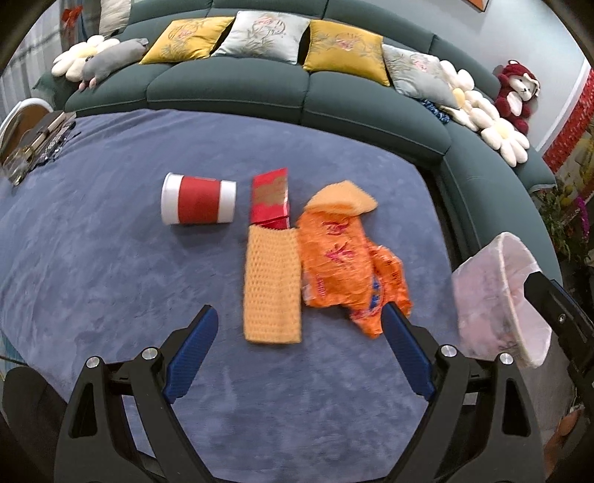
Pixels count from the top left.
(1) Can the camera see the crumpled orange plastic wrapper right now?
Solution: Yes.
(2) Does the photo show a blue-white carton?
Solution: No.
